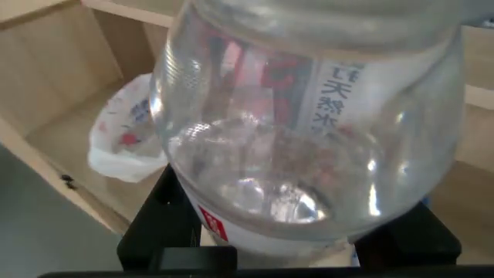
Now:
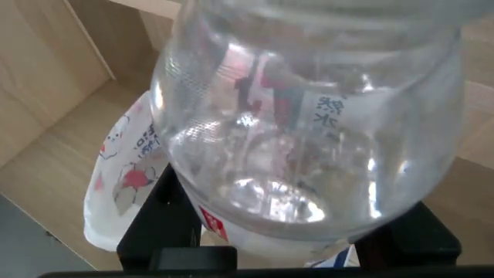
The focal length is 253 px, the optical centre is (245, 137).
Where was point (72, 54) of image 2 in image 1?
[93, 55]
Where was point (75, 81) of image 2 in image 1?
[93, 75]
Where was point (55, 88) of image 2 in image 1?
[79, 79]
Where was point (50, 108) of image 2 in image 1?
[73, 94]
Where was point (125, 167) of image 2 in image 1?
[121, 128]
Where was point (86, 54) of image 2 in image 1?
[103, 56]
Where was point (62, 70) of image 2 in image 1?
[85, 66]
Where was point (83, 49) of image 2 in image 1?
[101, 52]
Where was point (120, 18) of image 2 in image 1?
[130, 31]
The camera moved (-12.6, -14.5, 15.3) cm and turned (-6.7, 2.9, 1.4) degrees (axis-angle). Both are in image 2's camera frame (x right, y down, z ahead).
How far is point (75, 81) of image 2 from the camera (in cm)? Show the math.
Match in image 1: (93, 75)
Lens distortion: small
With the camera's turn undone = (93, 75) rotated by (6.7, -2.9, -1.4) degrees = (67, 44)
Shift in y = 44 - 81 = -37 px
Pixels from centre = 44 - 137 = -93 px
Depth = (focal length * move down - pixels from centre * move ahead) / shift = (253 * (-14.5) - (-93) * 15.3) / (-37) = (-3668.5 - (-1422.9)) / (-37) = -2245.6 / (-37) = 60.7 cm
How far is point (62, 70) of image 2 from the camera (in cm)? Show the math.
Match in image 1: (85, 66)
Lens distortion: small
With the camera's turn undone = (85, 66) rotated by (6.7, -2.9, -1.4) degrees = (57, 34)
Shift in y = 34 - 70 = -36 px
Pixels from centre = 34 - 137 = -103 px
Depth = (focal length * move down - pixels from centre * move ahead) / shift = (253 * (-14.5) - (-103) * 15.3) / (-36) = (-3668.5 - (-1575.9)) / (-36) = -2092.6 / (-36) = 58.1 cm
